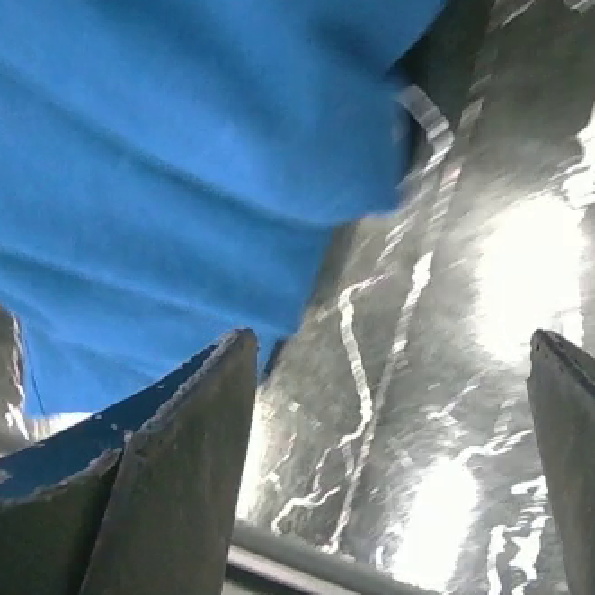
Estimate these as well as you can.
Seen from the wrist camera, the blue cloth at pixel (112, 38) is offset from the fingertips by 7.0cm to the left.
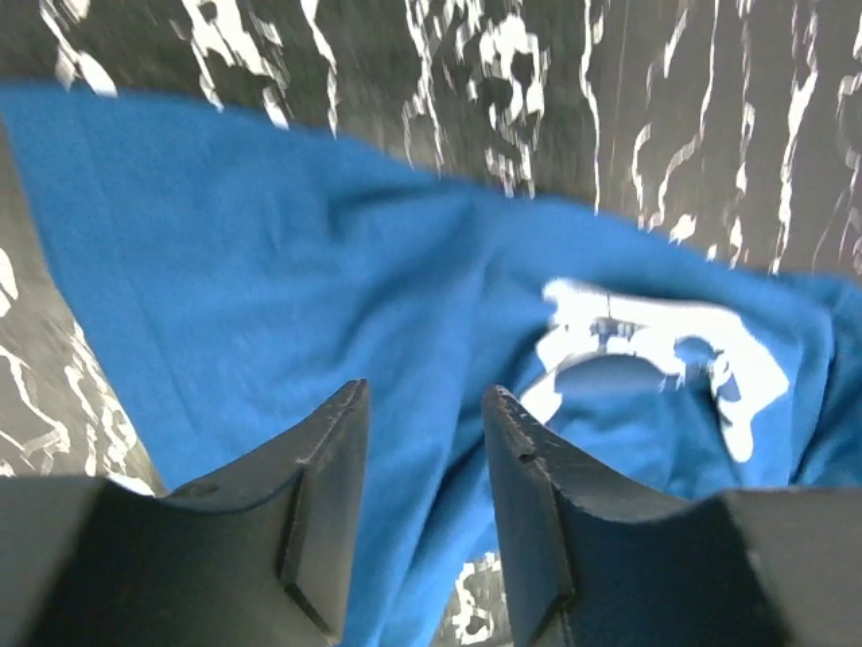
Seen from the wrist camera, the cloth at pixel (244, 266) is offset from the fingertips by 8.7cm to the left.
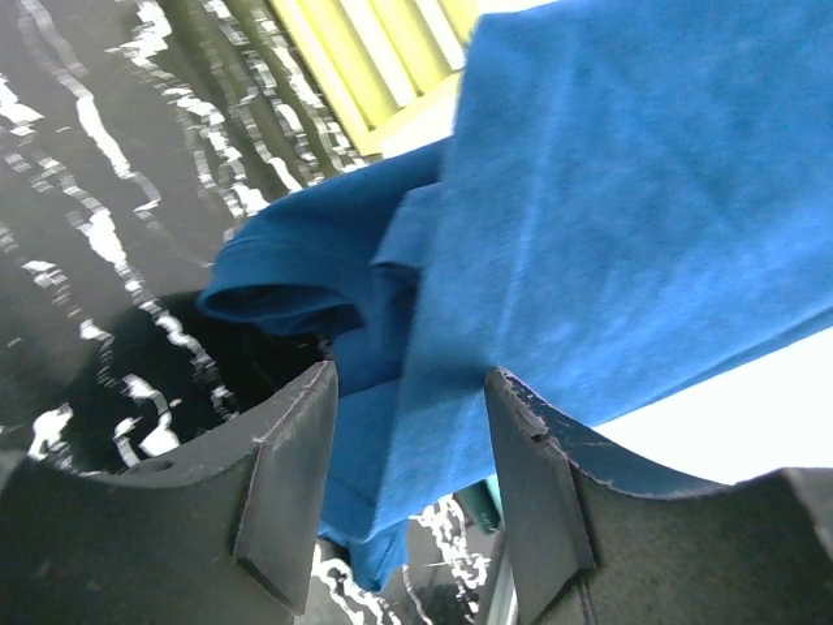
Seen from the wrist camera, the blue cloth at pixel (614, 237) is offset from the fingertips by 6.0cm to the right.
